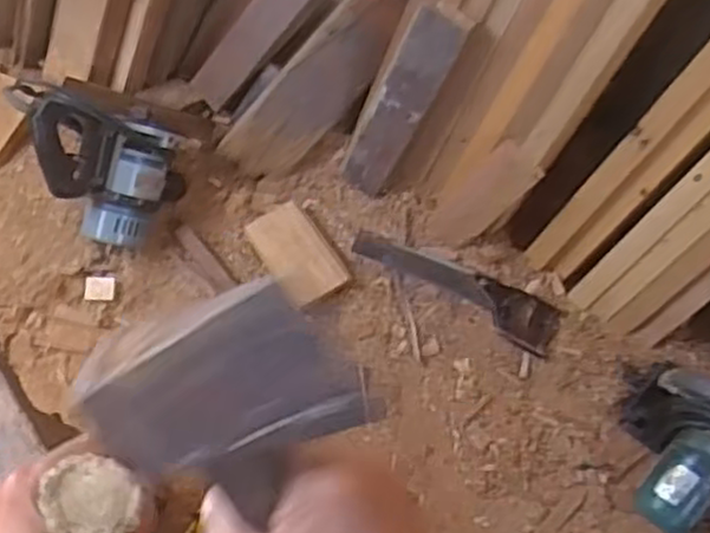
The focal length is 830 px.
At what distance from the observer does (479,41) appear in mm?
1192

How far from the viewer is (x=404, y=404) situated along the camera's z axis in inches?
52.65

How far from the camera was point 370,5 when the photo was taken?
1.283 meters

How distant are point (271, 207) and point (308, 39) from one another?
278 mm

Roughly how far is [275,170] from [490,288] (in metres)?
0.400

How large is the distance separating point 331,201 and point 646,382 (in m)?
0.572

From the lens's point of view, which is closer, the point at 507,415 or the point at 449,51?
the point at 449,51

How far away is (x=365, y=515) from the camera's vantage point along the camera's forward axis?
345mm

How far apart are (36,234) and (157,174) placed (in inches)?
8.76

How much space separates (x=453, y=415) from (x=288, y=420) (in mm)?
1033

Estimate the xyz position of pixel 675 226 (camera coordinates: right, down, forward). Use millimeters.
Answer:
(439, -55, 1192)

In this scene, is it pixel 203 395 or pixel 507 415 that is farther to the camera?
pixel 507 415

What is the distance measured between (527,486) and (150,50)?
920 mm

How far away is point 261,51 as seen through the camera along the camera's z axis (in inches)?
53.76

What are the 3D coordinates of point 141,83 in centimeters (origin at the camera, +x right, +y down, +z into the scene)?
(-36.4, -31.2, 139.4)

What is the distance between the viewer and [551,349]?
4.509ft

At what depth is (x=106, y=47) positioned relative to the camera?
1.338 m

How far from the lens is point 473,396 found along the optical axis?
1351mm

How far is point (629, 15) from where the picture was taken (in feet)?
3.391

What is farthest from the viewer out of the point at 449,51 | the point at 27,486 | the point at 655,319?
the point at 655,319

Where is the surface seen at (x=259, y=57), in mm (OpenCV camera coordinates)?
(-158, -345, 1368)

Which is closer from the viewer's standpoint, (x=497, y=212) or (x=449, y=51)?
(x=449, y=51)

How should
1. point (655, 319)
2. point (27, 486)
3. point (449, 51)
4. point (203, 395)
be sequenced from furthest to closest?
point (655, 319), point (449, 51), point (27, 486), point (203, 395)
